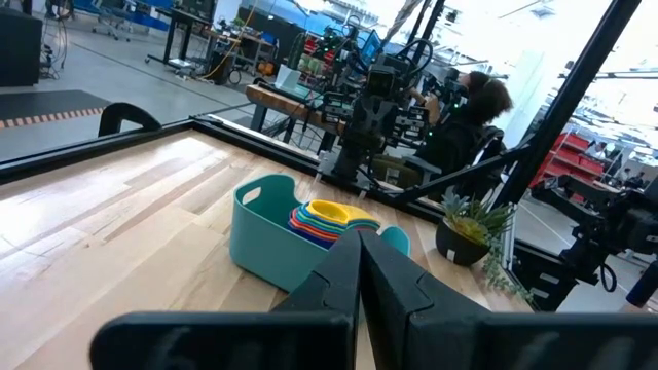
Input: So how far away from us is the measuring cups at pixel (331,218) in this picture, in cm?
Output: 40.9 cm
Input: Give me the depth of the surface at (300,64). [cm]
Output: 217.3 cm
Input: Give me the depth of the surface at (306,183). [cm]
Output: 71.6 cm
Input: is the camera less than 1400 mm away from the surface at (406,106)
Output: Yes
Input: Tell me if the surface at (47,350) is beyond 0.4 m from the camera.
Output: No
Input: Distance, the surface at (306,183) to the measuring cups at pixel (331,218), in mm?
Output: 315 mm
